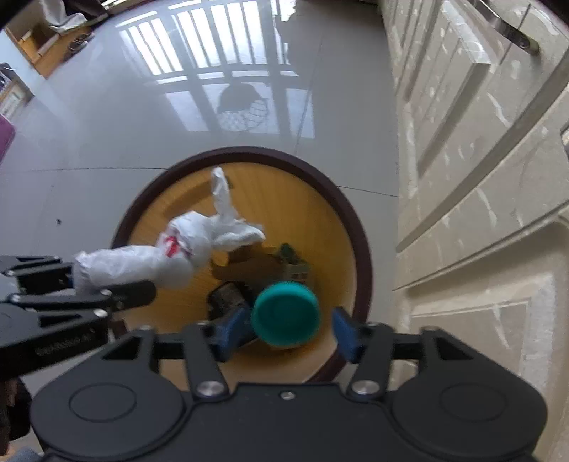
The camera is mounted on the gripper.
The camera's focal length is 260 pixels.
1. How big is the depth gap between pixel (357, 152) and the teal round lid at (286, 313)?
38.5 centimeters.
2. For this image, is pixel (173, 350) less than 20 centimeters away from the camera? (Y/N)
Y.
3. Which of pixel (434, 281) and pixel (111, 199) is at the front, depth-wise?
Pixel (434, 281).
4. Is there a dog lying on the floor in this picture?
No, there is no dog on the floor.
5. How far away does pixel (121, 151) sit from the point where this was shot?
58.9 centimeters.
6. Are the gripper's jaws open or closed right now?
The two jaws at the bottom of the view are open, with a gap between them.
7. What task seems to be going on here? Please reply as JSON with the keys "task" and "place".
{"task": "putting a crumpled white item into or taking it out of a round container", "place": "on the floor beside cream-coloured panelled furniture"}
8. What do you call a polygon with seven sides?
A heptagon
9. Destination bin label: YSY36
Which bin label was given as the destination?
The destination bin label is YSY36.
